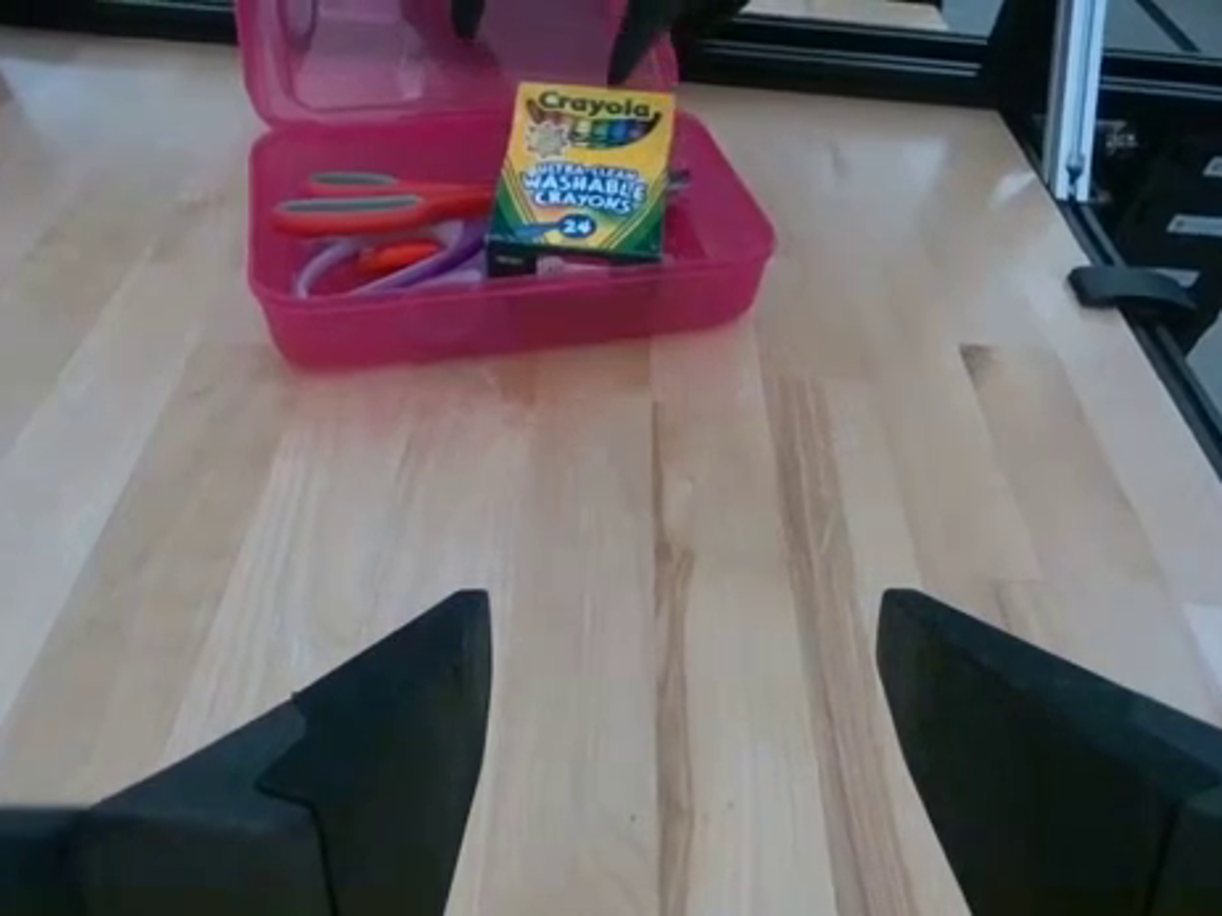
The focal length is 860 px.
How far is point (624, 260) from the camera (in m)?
0.342
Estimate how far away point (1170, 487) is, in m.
0.336
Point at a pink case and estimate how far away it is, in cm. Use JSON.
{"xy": [381, 96], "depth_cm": 42.3}
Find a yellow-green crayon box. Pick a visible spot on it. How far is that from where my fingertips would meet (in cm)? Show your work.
Where the fingertips would meet: at (693, 632), depth: about 11.0 cm
Yellow-green crayon box: at (587, 175), depth: about 36.3 cm
Ahead = object depth - fingertip depth = 36.3 - 11.0 = 25.3 cm
Right of the fingertips: about -2.1 cm
Down from the fingertips: about -15.0 cm
Distance = sqrt(ahead^2 + right^2 + down^2) = sqrt(25.3^2 + (-2.1)^2 + (-15.0)^2) = 29.5 cm
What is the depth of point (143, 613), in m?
0.266
